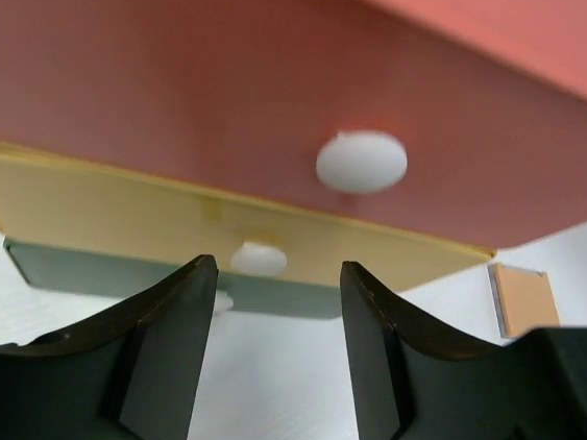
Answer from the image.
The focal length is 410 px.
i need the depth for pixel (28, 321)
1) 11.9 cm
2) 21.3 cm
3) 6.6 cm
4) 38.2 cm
2

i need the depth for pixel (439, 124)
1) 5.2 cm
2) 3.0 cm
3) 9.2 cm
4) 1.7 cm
3

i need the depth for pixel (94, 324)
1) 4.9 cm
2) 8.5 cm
2

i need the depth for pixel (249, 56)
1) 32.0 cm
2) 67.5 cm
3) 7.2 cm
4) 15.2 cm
3

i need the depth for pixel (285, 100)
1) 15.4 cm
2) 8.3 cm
2

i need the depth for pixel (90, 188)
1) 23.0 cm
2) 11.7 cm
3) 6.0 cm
2

